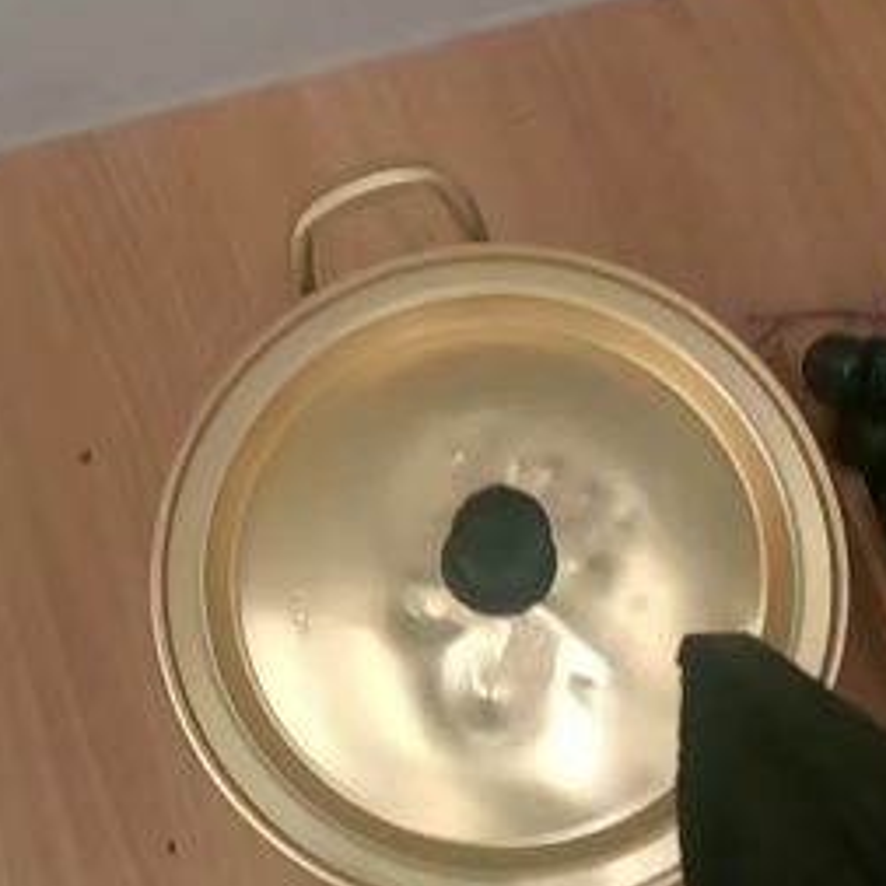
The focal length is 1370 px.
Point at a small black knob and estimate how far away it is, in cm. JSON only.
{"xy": [499, 558], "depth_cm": 31.0}
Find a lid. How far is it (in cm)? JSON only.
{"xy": [499, 471], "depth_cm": 34.0}
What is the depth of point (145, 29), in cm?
42.7
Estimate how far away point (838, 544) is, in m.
0.337
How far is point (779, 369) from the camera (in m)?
0.413
